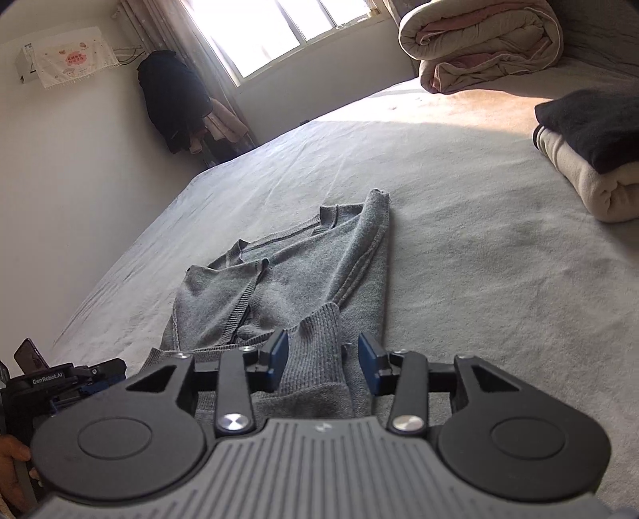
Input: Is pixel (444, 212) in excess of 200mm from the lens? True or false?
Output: True.
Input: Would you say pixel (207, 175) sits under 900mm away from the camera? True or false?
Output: False.
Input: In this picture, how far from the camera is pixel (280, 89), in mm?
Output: 2114mm.
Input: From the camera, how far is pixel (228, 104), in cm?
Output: 218.6cm.
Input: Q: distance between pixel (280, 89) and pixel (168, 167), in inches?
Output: 44.4in.
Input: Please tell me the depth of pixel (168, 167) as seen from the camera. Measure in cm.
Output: 213.8cm.
